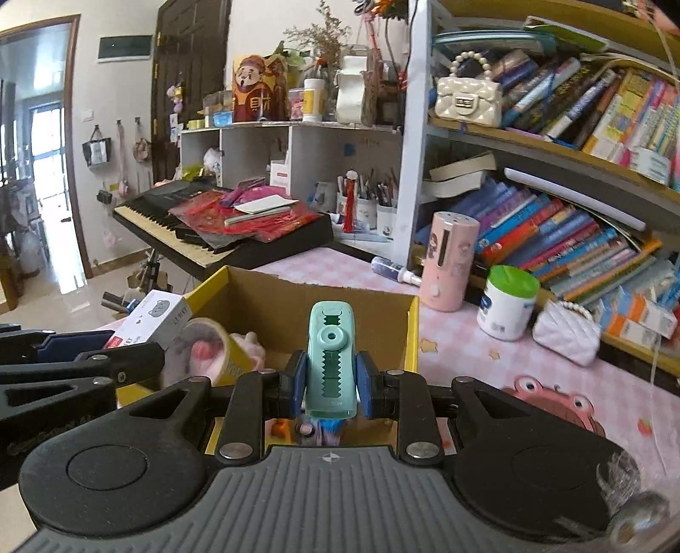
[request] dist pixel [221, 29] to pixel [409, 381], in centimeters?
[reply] 193.4 cm
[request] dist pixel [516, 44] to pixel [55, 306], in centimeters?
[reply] 287.0 cm
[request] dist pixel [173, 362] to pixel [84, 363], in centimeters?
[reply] 21.0 cm
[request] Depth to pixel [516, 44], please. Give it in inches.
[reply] 15.2 in
